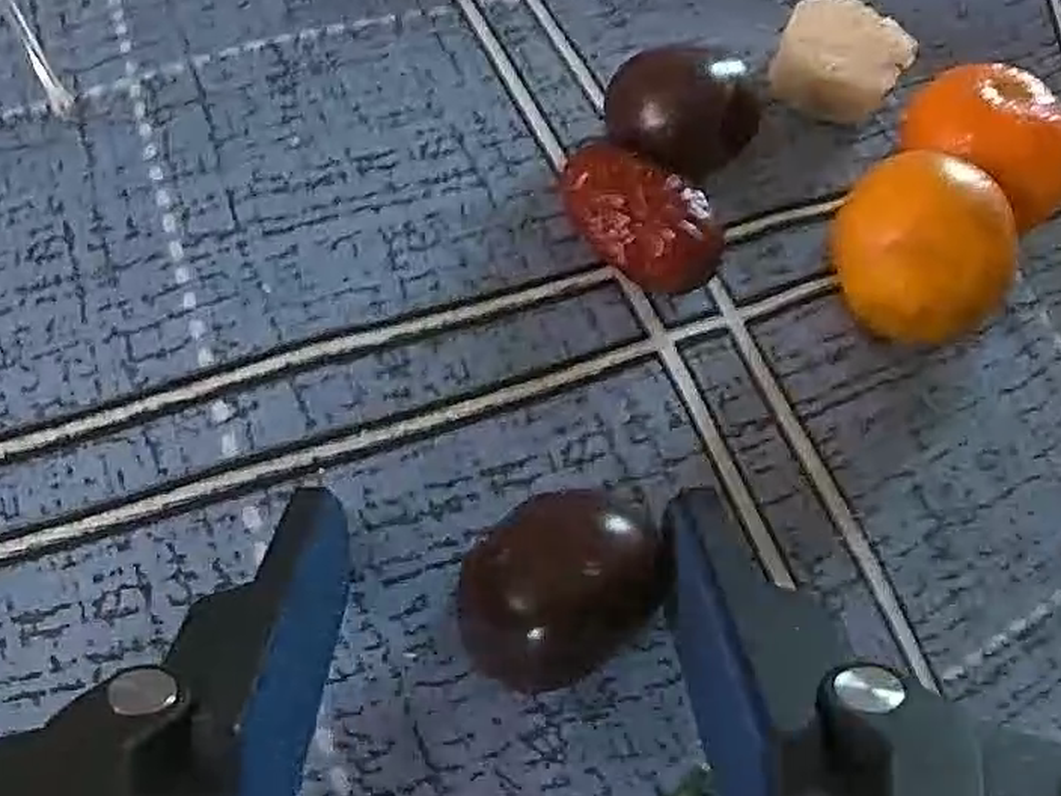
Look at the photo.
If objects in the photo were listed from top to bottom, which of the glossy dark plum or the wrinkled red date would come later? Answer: the glossy dark plum
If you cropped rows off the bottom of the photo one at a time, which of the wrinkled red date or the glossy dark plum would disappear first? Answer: the glossy dark plum
